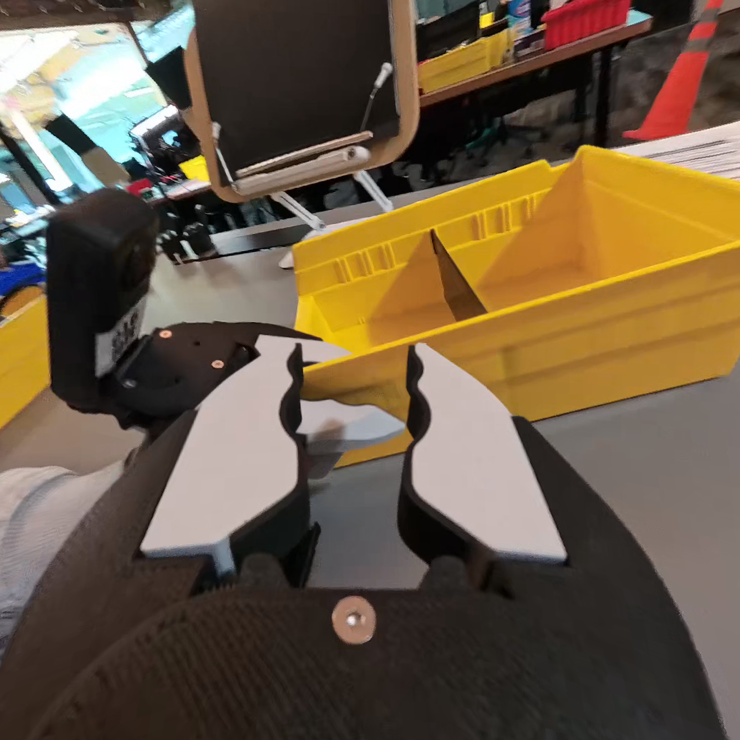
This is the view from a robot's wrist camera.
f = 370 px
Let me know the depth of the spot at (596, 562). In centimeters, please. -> 6.4
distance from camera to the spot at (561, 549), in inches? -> 2.6
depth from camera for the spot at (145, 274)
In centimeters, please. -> 16.7
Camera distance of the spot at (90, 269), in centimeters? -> 13.2
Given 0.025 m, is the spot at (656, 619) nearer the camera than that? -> no
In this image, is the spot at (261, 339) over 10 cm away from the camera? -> yes
